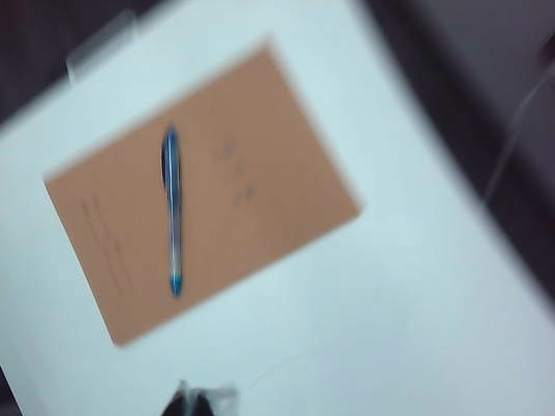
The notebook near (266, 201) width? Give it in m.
0.175 m

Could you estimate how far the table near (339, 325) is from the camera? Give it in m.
0.400 m

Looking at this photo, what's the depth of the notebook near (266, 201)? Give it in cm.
42.0 cm

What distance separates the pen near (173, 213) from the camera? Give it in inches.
16.9 in

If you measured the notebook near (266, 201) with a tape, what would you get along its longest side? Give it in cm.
24.8 cm

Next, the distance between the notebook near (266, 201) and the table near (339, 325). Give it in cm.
12.4 cm

